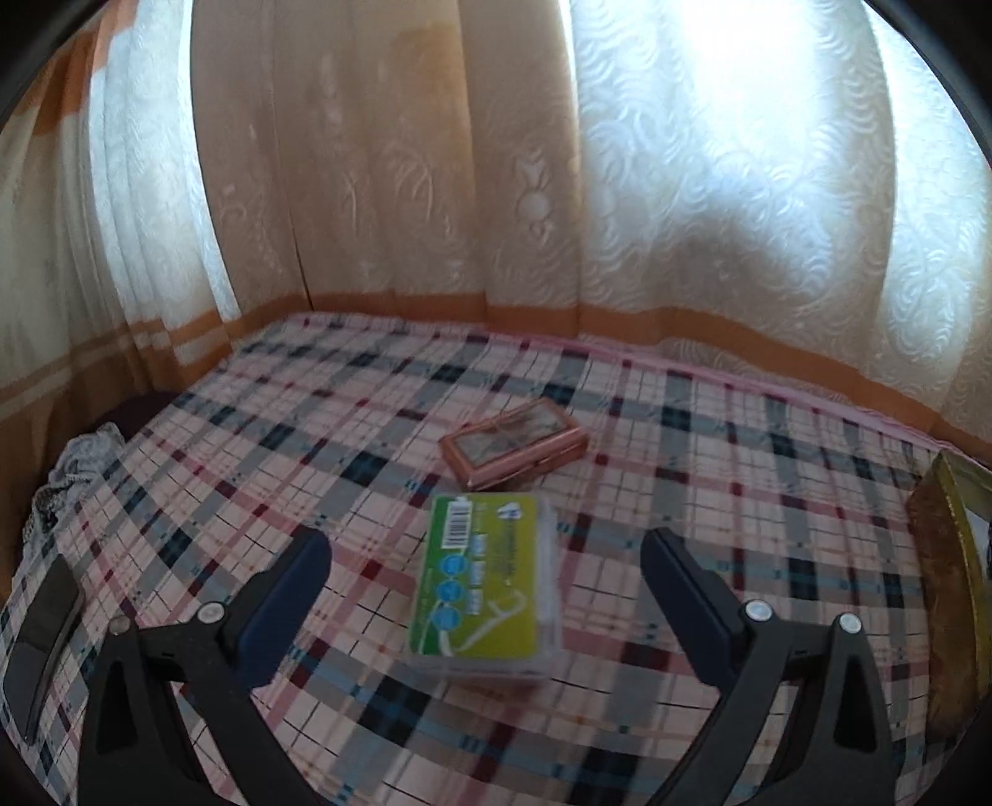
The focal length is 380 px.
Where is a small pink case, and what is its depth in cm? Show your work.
Location: (515, 448)
Edge pixels: (450, 470), (576, 421)
Apparent size = √((576 − 450)² + (470 − 421)²) = 135 px
Real size ≈ 7.5 cm
Depth = focal length × real size ÷ apparent size = 380 × 7.5 ÷ 135 = 21.1 cm
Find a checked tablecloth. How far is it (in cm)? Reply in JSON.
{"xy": [713, 447], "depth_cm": 20.9}
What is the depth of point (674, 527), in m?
0.169
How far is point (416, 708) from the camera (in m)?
0.111
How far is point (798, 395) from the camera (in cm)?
23.8
